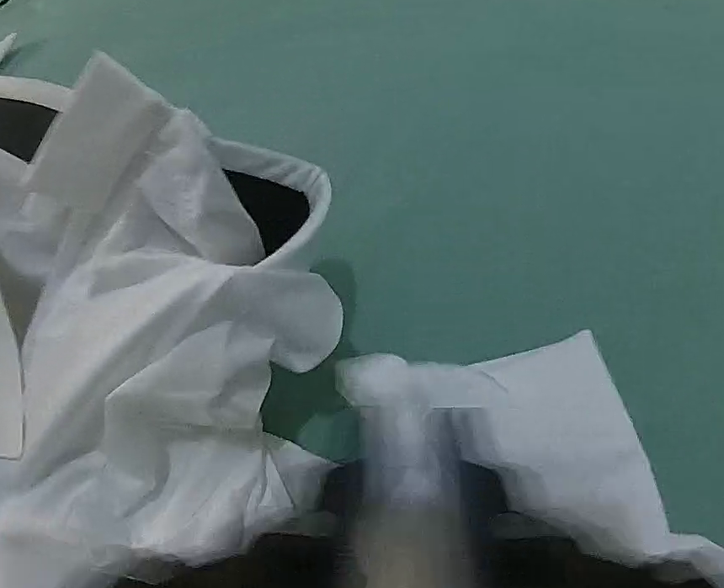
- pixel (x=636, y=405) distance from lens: 135 mm
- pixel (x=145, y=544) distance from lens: 117 mm
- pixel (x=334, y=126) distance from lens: 214 mm
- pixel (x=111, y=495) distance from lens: 121 mm
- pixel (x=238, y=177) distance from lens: 122 mm
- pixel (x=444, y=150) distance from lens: 199 mm
